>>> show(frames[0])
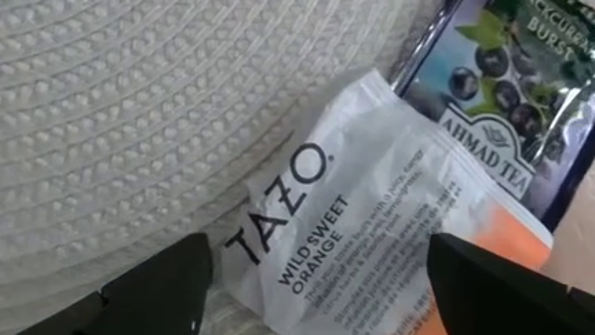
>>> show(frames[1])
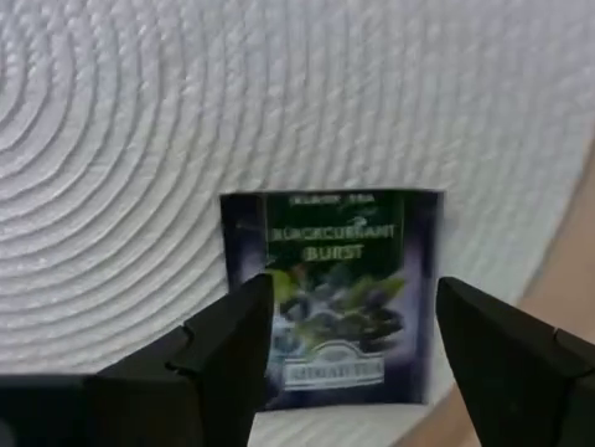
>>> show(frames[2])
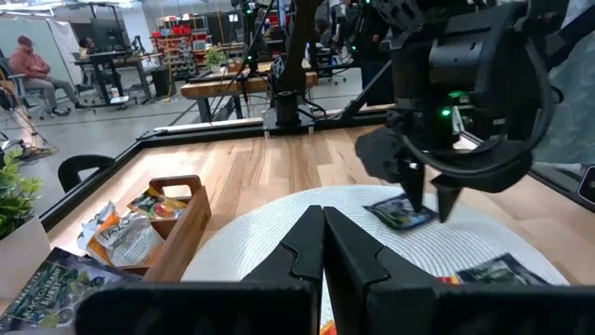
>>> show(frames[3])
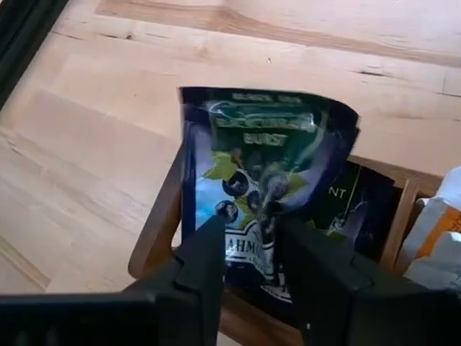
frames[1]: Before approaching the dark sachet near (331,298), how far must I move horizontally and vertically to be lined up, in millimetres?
left 9 / down 9

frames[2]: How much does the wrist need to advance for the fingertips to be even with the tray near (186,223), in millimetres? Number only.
201

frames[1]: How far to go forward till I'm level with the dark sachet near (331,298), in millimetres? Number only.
16

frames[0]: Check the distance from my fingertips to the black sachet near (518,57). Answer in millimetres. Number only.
74

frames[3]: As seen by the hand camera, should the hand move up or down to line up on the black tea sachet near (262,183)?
up

